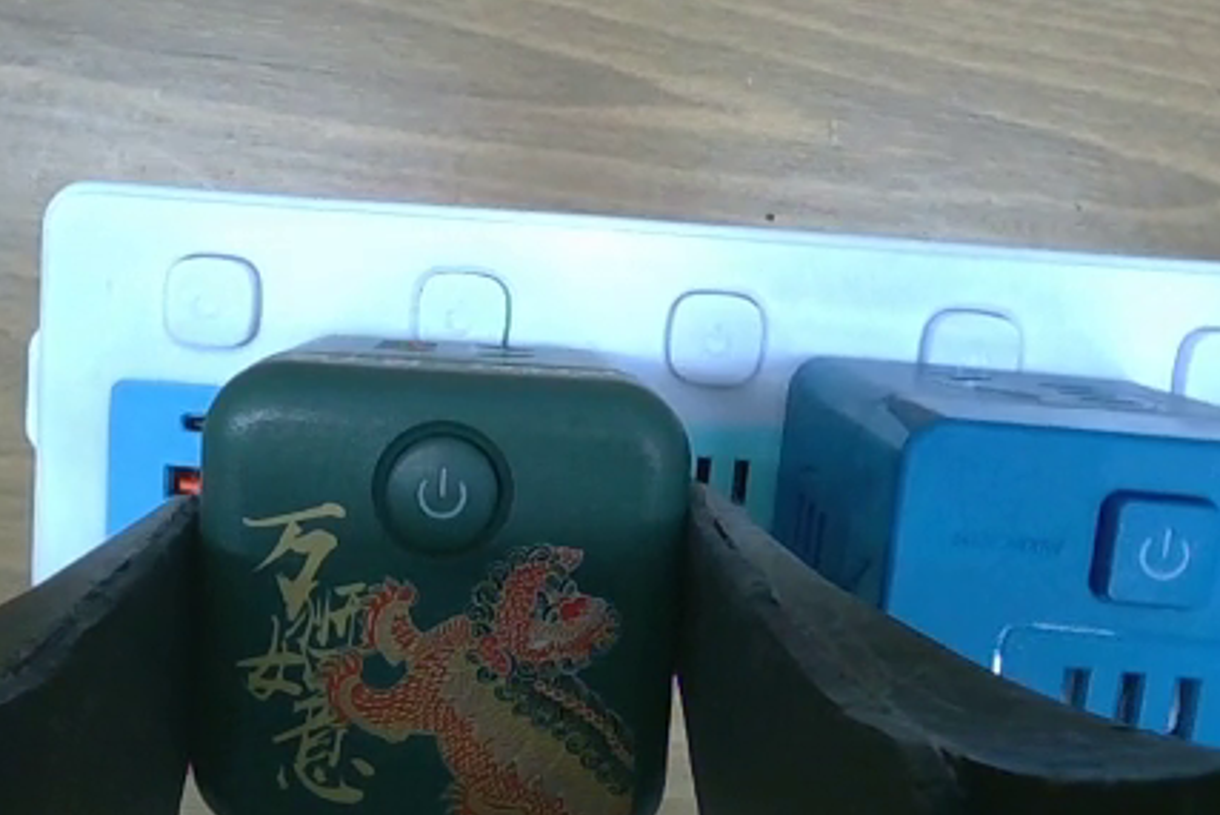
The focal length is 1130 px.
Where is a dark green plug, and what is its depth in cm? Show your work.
Location: (441, 521)
Edges: (205, 579), (676, 608)
Span in pixels = sqrt((676 - 205)^2 + (608 - 579)^2) = 472 px
Actual span ≈ 5.4 cm
Distance from the camera = focal length * actual span / span in pixels = 1130 * 5.4 / 472 = 12.9 cm
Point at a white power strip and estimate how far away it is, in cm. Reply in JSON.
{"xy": [170, 284], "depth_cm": 18.9}
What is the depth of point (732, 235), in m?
0.190
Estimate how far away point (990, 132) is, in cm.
21.1
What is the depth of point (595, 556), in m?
0.127
